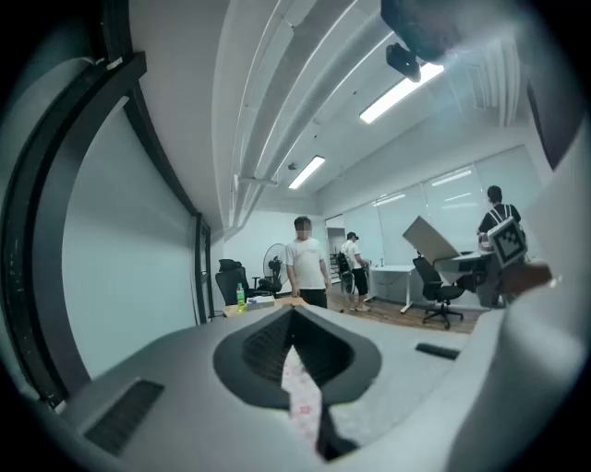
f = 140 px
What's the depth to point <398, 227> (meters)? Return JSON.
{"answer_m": 2.46}
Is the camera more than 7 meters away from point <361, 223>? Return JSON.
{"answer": false}
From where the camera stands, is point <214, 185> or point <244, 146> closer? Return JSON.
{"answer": "point <214, 185>"}
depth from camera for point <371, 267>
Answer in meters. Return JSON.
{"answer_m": 2.58}
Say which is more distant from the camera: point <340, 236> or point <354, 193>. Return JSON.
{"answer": "point <340, 236>"}
